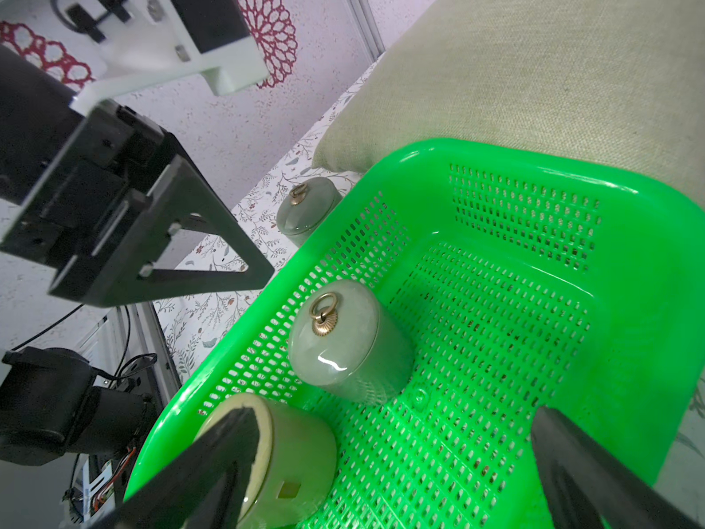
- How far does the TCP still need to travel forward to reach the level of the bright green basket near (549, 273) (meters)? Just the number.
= 0.178
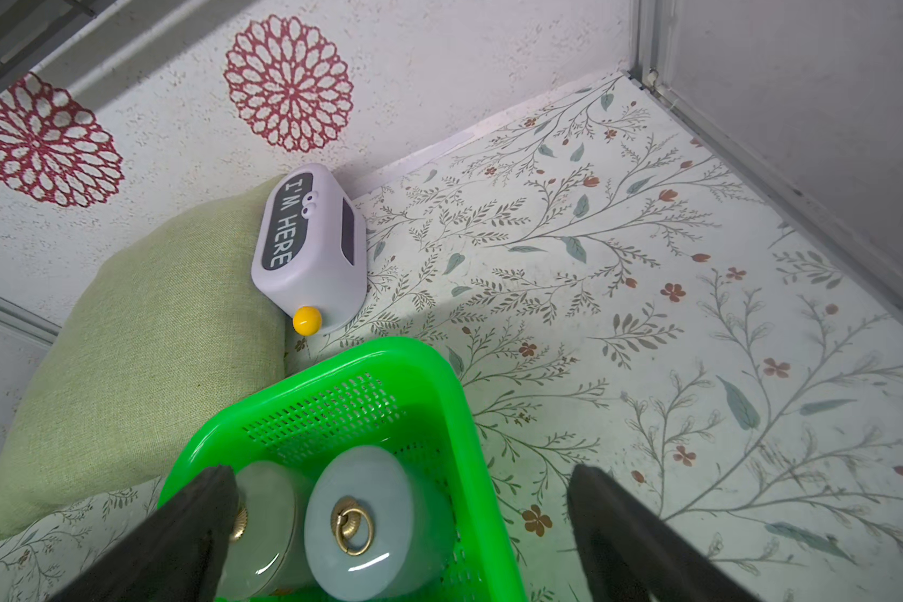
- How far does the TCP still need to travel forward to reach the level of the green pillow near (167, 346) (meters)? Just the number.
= 0.248
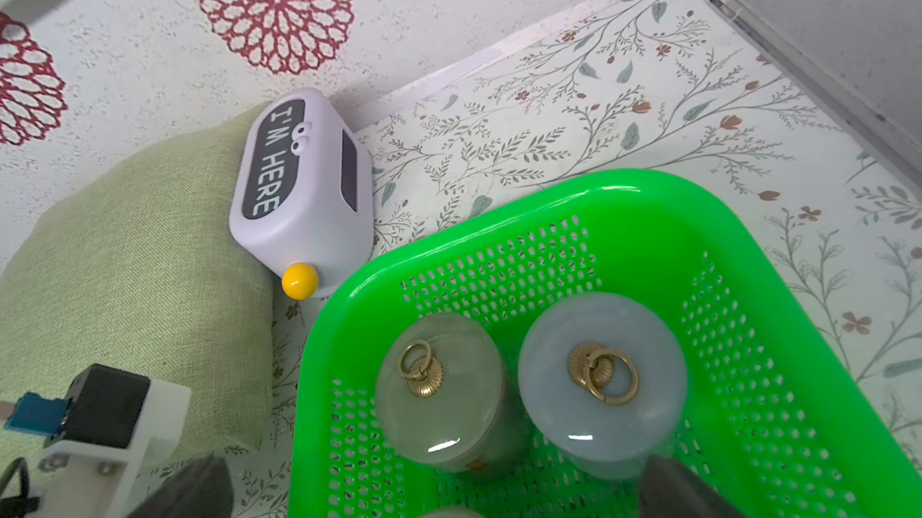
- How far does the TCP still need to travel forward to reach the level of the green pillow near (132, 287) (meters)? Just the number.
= 0.260
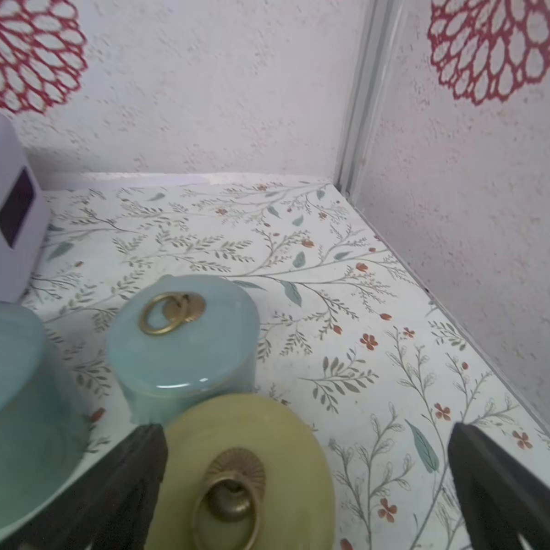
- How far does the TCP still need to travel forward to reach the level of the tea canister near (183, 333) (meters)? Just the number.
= 0.064
